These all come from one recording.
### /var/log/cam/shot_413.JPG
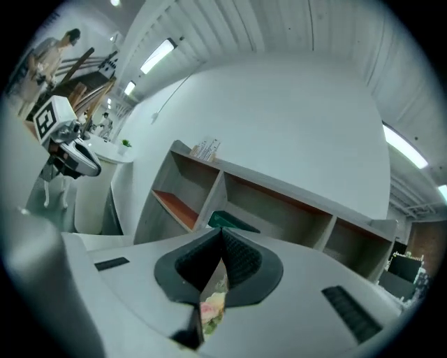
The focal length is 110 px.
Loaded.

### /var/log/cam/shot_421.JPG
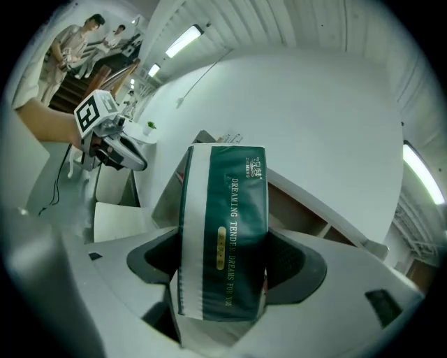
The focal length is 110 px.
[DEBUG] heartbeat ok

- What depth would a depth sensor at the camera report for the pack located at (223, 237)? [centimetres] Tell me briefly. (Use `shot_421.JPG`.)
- Roughly 8.8 cm.
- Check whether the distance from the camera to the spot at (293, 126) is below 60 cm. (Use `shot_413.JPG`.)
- yes
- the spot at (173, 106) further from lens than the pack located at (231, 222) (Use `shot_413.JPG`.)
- yes
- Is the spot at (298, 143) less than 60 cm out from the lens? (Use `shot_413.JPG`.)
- yes
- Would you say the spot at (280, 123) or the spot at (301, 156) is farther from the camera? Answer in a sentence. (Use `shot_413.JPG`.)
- I think the spot at (280, 123).
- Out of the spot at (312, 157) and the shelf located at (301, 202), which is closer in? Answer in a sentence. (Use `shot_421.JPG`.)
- That would be the shelf located at (301, 202).
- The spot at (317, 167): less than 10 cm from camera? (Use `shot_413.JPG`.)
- no
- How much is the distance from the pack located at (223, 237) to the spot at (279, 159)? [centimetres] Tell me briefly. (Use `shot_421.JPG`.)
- Somewhere around 43.8 cm.
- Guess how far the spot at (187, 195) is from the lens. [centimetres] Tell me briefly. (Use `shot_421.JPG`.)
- About 9.4 cm.
